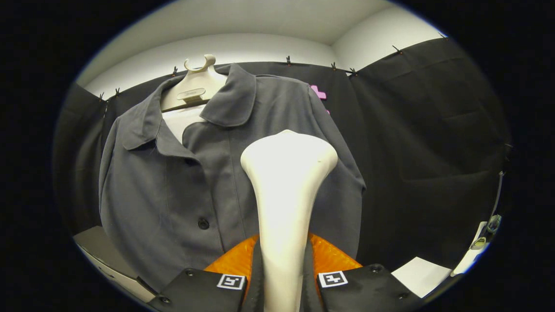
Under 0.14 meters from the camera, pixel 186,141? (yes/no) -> No
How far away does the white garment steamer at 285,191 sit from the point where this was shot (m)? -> 0.126
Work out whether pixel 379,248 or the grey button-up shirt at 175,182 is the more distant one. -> pixel 379,248
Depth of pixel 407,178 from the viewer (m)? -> 0.715
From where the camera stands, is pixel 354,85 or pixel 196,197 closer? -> pixel 196,197
